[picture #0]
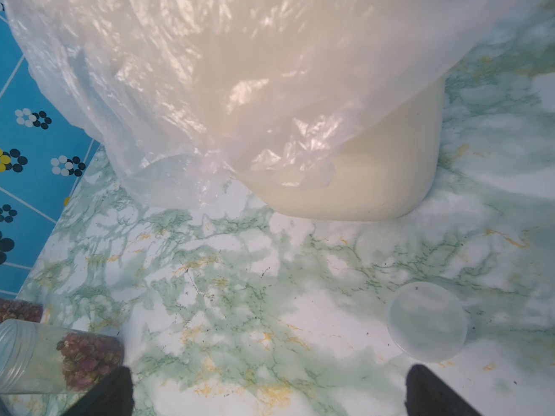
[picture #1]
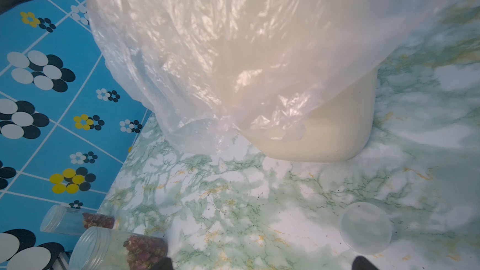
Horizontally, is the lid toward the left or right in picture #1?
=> right
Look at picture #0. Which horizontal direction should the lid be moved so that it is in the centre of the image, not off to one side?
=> left
